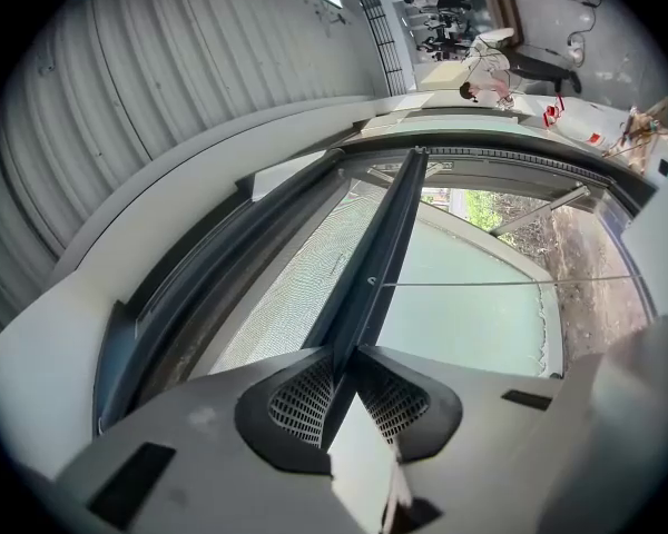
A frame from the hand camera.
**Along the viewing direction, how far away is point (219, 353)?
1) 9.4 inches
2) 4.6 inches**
1

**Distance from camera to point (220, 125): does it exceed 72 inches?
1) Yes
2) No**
2

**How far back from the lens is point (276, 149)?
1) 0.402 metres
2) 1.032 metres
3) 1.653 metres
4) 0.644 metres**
2

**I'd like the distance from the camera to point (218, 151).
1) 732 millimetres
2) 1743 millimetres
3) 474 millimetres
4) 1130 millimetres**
1

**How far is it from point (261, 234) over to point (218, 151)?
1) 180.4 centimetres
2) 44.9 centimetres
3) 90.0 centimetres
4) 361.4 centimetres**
3

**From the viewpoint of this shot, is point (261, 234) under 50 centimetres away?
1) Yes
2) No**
1

